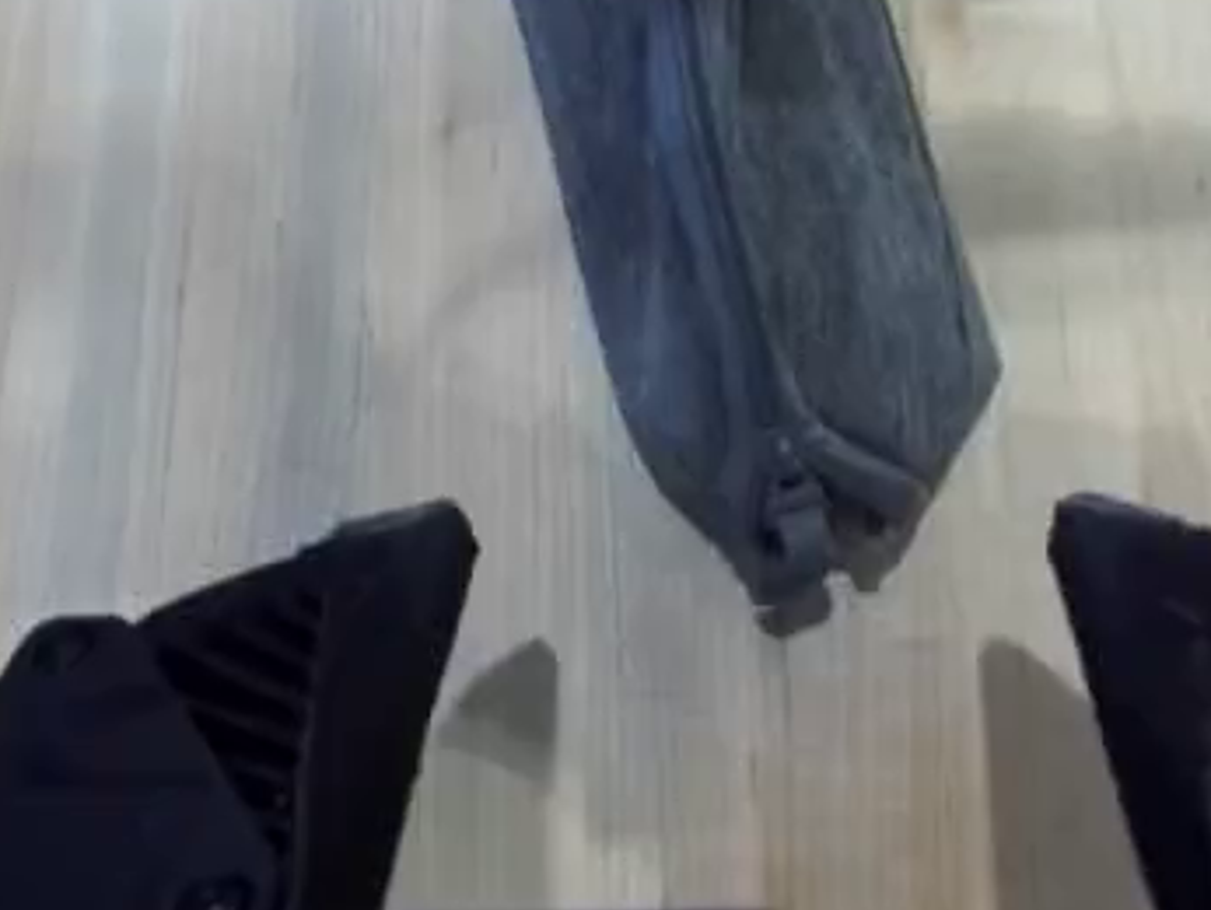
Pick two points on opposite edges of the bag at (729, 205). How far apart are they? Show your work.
Real size: about 7.9 cm
Opposite edges: (577, 253), (928, 144)
Apparent size = sqrt((928 - 577)^2 + (253 - 144)^2) = 368 px
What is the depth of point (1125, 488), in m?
0.299
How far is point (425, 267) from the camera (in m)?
0.310
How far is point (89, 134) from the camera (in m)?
0.316
